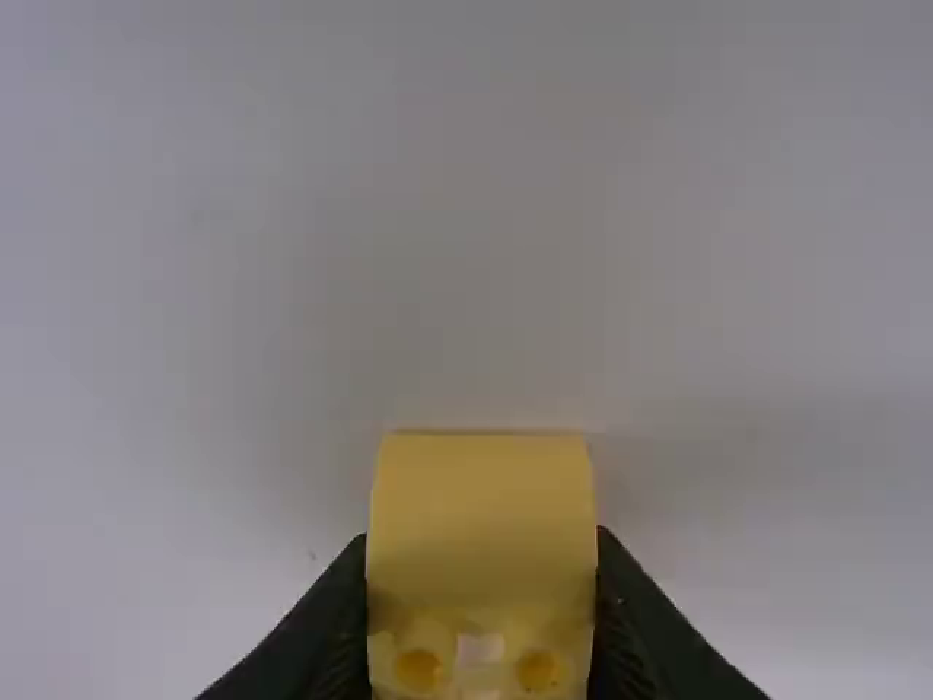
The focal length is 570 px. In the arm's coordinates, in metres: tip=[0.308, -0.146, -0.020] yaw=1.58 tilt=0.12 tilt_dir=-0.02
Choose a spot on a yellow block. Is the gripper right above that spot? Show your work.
Yellow block: pixel (481, 505)
Spot straight below the gripper: (481, 562)
Gap right in the picture ≈ 0.000 m
Gap up in the picture ≈ 0.019 m
Picture right, in the arm's axes = (cos(yaw), sin(yaw)) = (cos(1.58), sin(1.58)) = (-0.009, 1.000)
Picture up, in the arm's axes = (-sin(yaw), cos(yaw)) = (-1.000, -0.009)
Move = gap right × picture right + gap up × picture up = 0.000 × (-0.009, 1.000) + 0.019 × (-1.000, -0.009) = (-0.019, 0.000) m
New position = tip + move = (0.308, -0.146) + (-0.019, 0.000) = (0.289, -0.146) m
Length of the move = √((-0.019)² + 0.000²) = 0.019 m
Lined up (within 0.02 m)? 0.019 < 0.02, so yes
